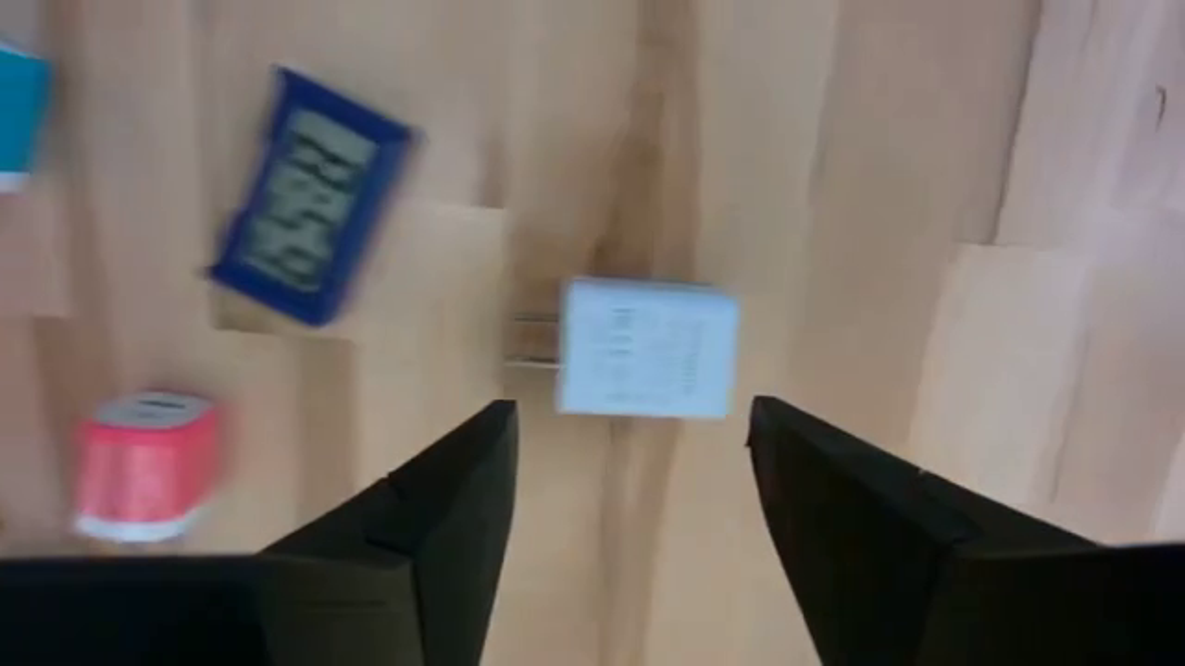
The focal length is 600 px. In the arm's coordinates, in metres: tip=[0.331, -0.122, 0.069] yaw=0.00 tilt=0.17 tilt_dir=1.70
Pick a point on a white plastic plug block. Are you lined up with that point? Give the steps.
White plastic plug block: pixel (647, 348)
Spot straight below the gripper: (632, 352)
Gap right in the picture ≈ 0.004 m
Gap up in the picture ≈ 0.001 m
Picture right, in the arm's axes = (cos(yaw), sin(yaw)) = (cos(0.00), sin(0.00)) = (1.000, 0.000)
Picture up, in the arm's axes = (-sin(yaw), cos(yaw)) = (0.000, 1.000)
Move = gap right × picture right + gap up × picture up = 0.004 × (1.000, 0.000) + 0.001 × (0.000, 1.000) = (0.004, 0.001) m
Target = tip + move = (0.331, -0.122) + (0.004, 0.001) = (0.335, -0.121) m
Distance to move = √(0.004² + 0.001²) = 0.004 m
Lined up (within 0.02 m)? 0.004 < 0.02, so yes
